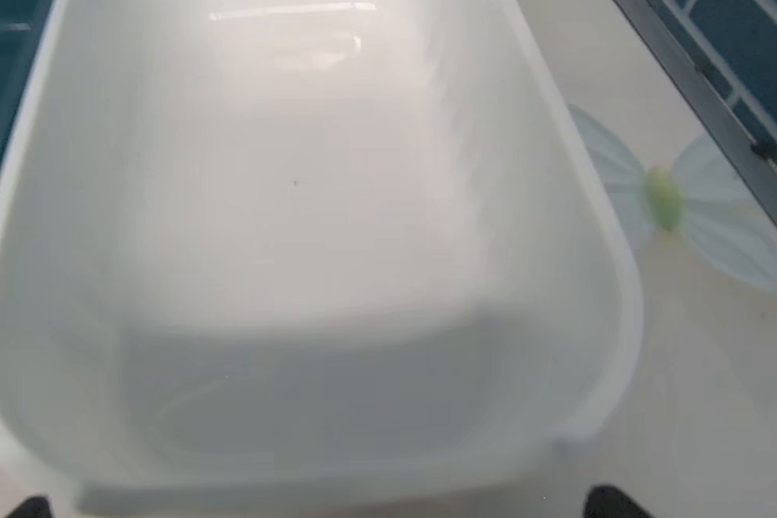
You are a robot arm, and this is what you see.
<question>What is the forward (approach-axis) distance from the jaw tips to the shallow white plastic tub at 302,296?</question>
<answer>approx. 105 millimetres</answer>
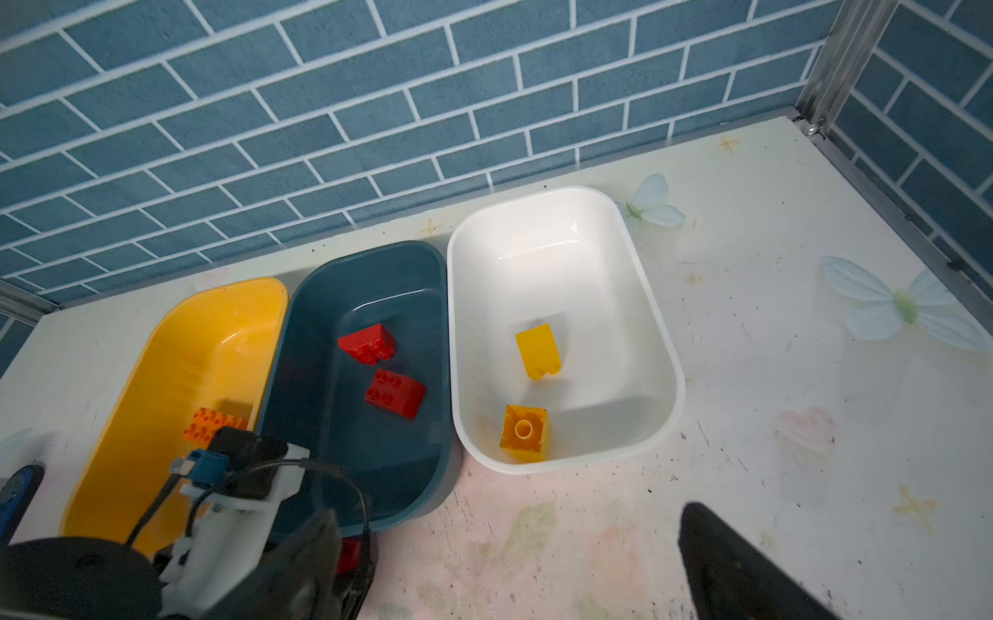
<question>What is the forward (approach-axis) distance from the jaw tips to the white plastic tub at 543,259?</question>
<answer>approx. 316 millimetres</answer>
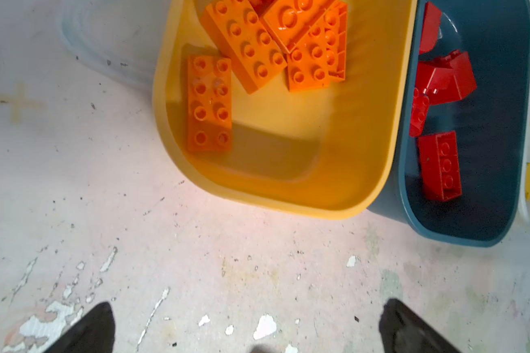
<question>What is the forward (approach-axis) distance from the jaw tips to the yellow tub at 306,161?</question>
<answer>approx. 148 millimetres</answer>
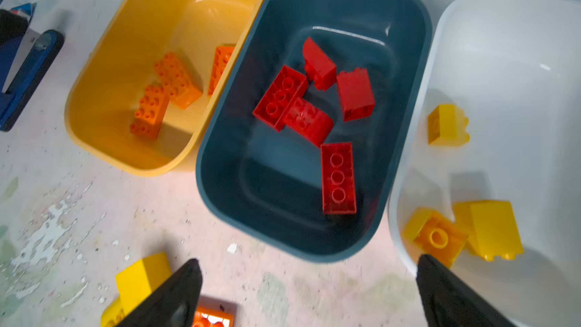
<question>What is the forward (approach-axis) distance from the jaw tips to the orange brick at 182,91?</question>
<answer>approx. 204 millimetres</answer>
